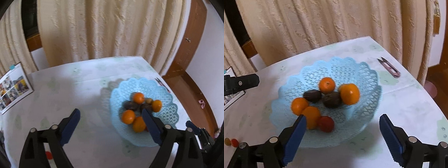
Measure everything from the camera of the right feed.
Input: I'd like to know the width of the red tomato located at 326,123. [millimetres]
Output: 28 mm.
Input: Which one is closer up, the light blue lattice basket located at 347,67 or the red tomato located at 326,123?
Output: The red tomato.
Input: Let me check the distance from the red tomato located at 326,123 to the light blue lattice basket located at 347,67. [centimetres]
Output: 14 cm.
